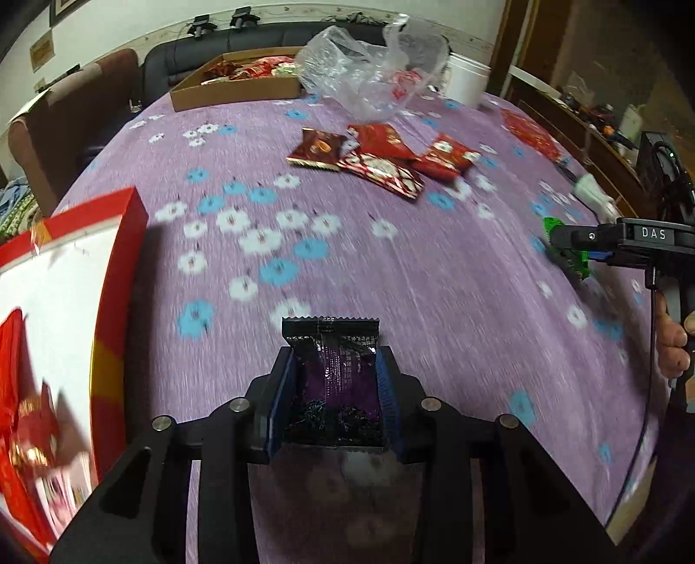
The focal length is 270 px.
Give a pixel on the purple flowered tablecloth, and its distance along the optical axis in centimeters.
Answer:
(391, 269), 16.4 centimeters

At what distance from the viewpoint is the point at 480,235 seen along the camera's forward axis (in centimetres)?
19.1

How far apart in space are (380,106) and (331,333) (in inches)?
11.19

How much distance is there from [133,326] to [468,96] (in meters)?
0.582

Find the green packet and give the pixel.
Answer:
(565, 256)

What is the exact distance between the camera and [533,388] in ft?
0.408

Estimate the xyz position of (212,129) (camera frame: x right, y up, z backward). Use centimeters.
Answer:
(-14.3, 18.2, -25.3)

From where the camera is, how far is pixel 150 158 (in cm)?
21.7

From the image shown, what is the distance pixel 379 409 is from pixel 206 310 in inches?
4.08

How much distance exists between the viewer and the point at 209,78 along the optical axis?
1.240 feet

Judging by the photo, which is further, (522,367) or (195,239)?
(195,239)

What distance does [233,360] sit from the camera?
12.4 centimetres

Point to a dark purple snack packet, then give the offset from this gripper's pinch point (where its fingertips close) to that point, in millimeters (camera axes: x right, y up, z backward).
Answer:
(336,373), offset (1, 0, 28)

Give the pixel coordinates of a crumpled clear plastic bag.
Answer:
[373, 73]

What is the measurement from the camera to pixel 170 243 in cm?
16.0

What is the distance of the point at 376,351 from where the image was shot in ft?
0.362

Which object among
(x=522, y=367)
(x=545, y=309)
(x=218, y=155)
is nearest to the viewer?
(x=522, y=367)

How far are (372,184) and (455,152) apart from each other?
0.348ft

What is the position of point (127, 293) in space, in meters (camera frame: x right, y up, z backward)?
(-0.119, -0.005, -0.121)

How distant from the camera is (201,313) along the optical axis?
13.6cm

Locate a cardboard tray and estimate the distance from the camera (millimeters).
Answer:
(234, 91), 290 millimeters

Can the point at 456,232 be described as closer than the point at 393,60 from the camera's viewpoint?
Yes
